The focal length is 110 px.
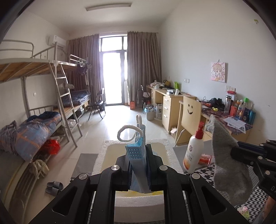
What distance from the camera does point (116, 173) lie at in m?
0.071

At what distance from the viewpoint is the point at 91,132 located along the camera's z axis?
2.047m

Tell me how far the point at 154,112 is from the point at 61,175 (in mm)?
2331

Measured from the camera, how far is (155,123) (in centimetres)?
243.0

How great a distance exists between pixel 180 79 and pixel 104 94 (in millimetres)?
2519

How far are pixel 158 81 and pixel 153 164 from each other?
377.0cm

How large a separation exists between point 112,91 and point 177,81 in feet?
7.302

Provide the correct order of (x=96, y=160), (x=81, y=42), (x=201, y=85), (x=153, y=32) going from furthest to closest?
(x=153, y=32), (x=81, y=42), (x=201, y=85), (x=96, y=160)

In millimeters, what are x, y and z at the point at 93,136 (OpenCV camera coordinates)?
(-887, 314, 1920)

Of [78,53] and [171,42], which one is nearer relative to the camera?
[171,42]

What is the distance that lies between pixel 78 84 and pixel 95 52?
1.249 meters

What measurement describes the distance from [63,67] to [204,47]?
2.807 meters

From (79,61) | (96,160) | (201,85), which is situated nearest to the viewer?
(96,160)

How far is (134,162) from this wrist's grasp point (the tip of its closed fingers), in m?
0.051

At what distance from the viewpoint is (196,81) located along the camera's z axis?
1.687 meters

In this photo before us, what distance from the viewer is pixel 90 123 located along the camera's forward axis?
7.952 feet

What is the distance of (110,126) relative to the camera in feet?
7.514

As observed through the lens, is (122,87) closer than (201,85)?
No

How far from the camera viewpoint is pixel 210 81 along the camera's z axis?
133.1 cm

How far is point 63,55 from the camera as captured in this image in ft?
8.003

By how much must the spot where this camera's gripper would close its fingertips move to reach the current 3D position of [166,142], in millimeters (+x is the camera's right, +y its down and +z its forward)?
(70, 22, 131)

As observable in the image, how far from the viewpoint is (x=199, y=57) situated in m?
1.444

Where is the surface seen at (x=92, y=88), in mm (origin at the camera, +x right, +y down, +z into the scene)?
(-1535, -1049, 3210)

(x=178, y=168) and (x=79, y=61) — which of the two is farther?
(x=79, y=61)

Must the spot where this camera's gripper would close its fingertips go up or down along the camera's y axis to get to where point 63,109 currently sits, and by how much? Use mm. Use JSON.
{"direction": "up", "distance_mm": 191}

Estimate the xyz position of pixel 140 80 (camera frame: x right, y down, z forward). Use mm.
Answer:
(42, -1344, 3432)

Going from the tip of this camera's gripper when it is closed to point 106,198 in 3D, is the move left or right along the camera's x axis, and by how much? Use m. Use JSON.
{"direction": "left", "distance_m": 0.018}
